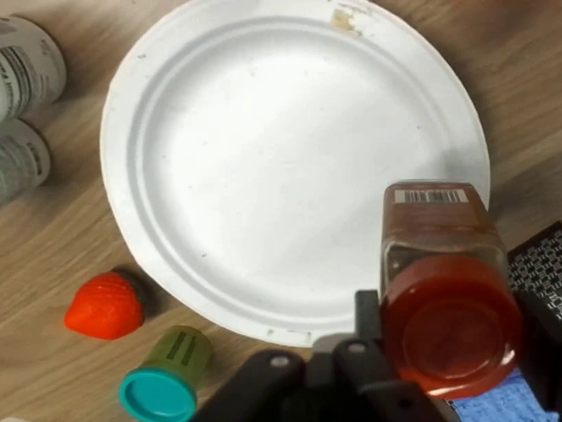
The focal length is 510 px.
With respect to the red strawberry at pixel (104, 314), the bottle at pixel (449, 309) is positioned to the right in the frame.
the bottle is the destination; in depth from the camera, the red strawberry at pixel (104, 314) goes closer
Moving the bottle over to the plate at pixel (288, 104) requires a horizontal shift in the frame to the left.
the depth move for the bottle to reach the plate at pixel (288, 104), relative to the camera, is farther
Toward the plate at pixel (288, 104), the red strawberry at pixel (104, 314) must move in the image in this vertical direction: up.
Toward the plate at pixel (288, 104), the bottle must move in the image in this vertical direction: up.
